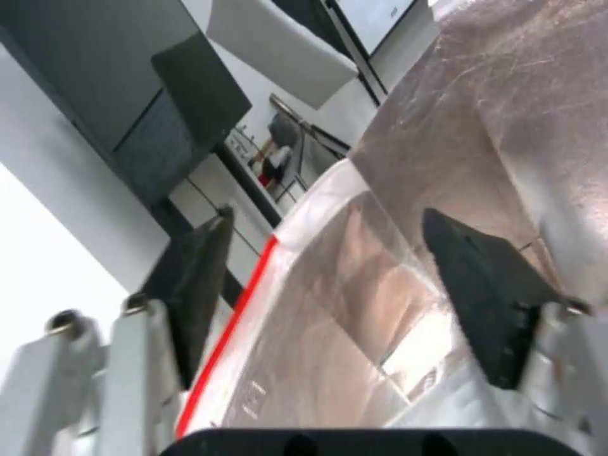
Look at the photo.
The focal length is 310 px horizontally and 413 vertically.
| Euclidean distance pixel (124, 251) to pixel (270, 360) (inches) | 25 |
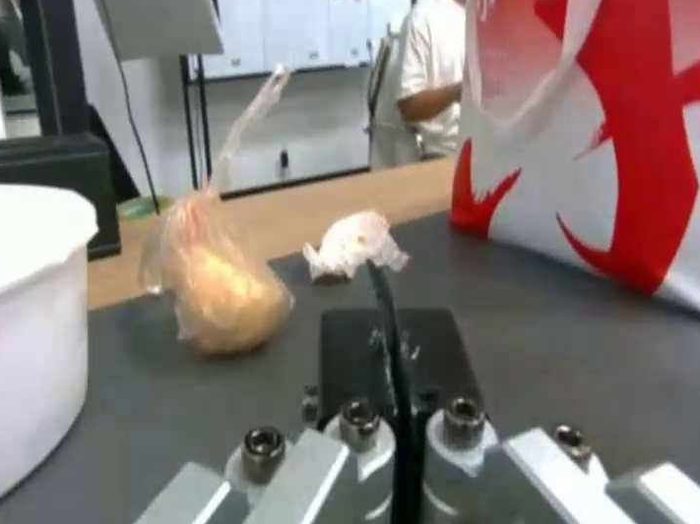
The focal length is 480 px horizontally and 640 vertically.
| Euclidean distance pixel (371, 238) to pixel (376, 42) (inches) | 125 |
